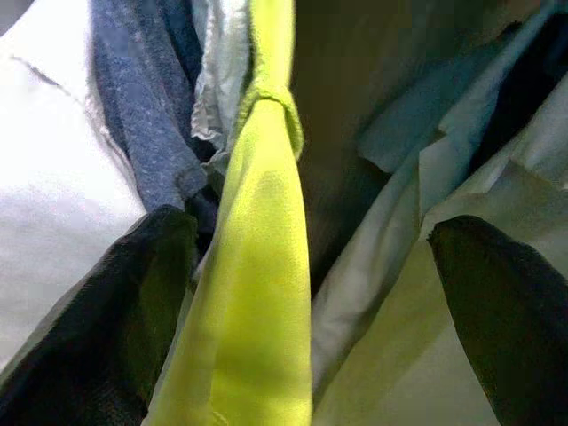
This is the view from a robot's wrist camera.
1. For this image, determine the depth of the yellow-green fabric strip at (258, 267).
102 mm
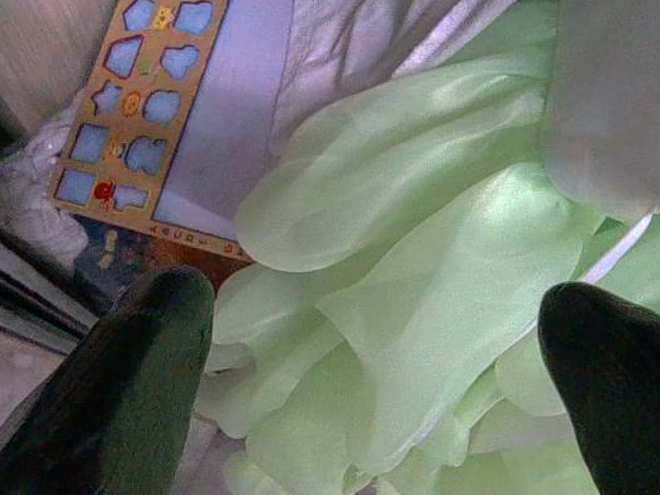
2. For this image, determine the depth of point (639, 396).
69 mm
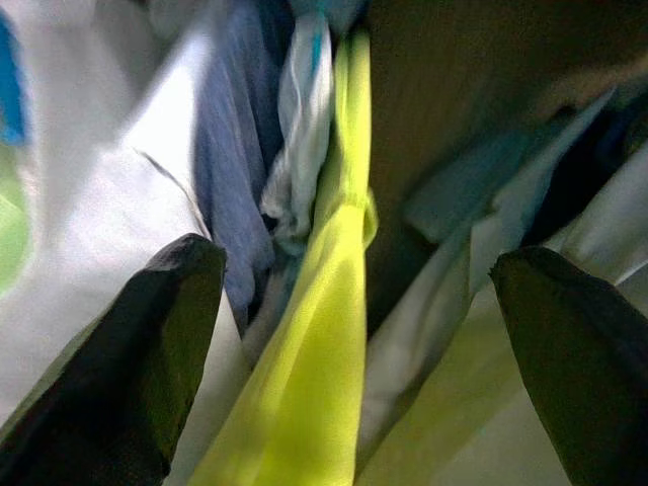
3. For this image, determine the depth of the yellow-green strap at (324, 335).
122 mm
